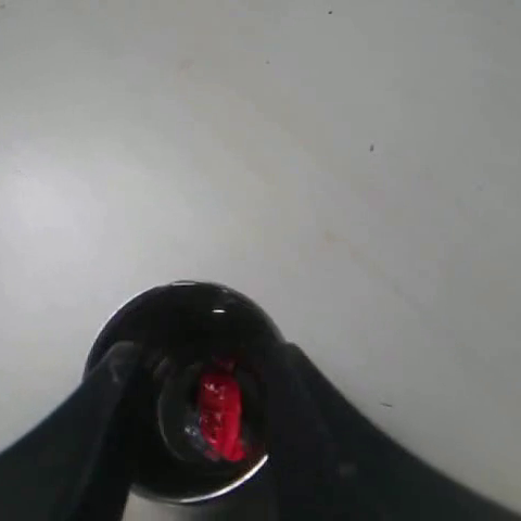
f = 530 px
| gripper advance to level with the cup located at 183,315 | 0.058 m |
